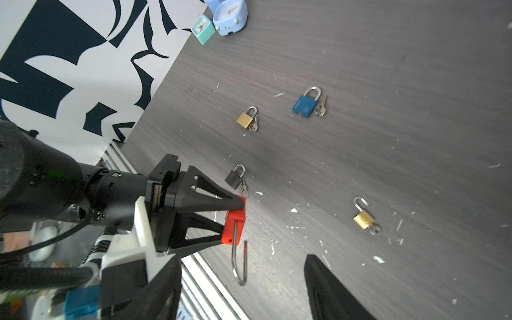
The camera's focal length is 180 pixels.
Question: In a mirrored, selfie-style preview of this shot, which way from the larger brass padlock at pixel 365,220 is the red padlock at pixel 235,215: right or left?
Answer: right

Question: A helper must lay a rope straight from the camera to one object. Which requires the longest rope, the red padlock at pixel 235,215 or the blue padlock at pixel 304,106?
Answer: the blue padlock

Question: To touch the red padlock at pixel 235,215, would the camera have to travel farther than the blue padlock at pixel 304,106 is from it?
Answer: no

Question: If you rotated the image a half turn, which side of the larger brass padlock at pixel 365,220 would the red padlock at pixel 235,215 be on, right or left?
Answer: right

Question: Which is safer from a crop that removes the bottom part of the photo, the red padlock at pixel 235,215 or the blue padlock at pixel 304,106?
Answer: the blue padlock

